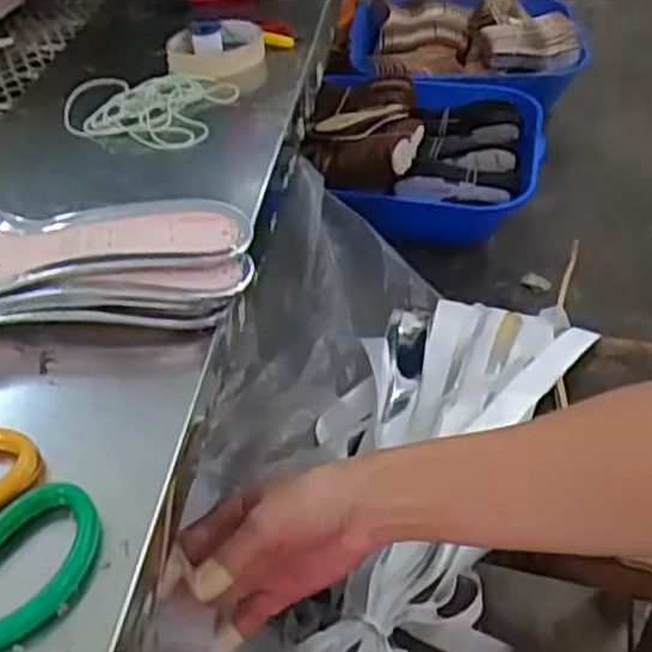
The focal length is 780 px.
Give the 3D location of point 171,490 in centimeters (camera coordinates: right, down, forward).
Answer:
(-7.0, 7.5, 35.6)

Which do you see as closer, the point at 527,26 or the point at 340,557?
the point at 340,557

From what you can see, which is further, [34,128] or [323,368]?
[323,368]

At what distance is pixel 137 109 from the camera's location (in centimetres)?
59.4

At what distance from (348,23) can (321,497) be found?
2.062 metres

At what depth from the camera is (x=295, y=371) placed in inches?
48.32

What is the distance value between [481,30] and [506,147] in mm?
556

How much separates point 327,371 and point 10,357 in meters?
0.708

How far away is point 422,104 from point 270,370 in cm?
85.1

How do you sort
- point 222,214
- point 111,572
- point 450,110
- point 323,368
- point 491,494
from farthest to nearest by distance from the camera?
point 450,110
point 323,368
point 222,214
point 491,494
point 111,572

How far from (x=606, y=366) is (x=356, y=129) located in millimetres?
962

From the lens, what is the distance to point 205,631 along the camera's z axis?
0.435 m

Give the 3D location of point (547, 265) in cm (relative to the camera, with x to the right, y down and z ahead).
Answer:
(45.1, -12.3, 158.6)

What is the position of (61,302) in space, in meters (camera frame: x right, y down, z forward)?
(-0.137, -0.012, 0.401)

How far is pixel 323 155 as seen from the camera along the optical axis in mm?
1500

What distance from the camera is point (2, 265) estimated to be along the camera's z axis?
0.416 metres

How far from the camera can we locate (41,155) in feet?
1.878

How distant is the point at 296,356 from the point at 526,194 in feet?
2.120

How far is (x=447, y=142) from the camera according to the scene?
168.6 cm

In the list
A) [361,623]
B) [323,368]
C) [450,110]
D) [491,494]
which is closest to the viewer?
[491,494]

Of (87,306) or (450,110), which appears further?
(450,110)

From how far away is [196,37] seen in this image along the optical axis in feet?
2.226

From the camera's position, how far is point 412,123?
1.666 m
